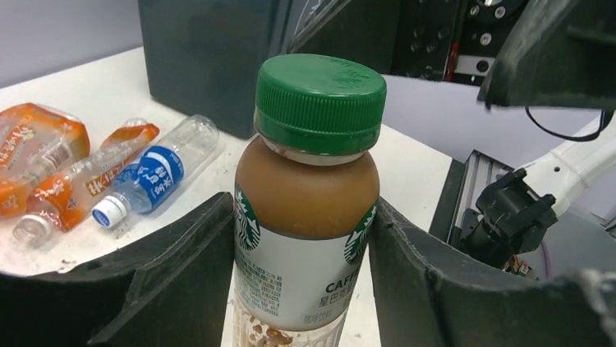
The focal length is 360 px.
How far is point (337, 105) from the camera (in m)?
0.091
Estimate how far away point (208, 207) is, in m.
0.120
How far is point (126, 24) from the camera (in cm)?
72.6
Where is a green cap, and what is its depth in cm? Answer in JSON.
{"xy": [320, 92], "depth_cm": 9.0}
